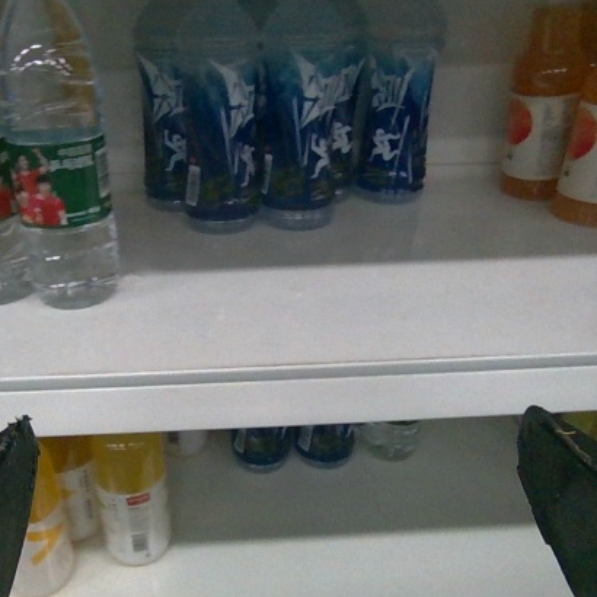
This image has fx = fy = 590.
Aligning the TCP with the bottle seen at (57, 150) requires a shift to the left.
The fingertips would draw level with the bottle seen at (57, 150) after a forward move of 282 mm.
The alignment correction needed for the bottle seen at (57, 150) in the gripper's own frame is 105 mm to the left and 25 mm down.
